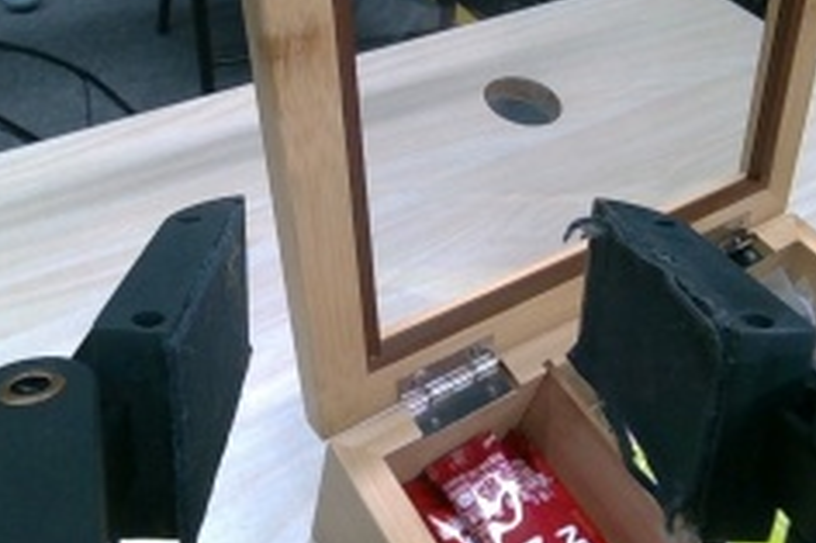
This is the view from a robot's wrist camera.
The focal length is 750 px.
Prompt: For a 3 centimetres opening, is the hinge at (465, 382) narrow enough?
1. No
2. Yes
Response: 2

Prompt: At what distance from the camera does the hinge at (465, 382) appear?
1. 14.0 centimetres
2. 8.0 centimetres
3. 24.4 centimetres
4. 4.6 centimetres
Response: 3

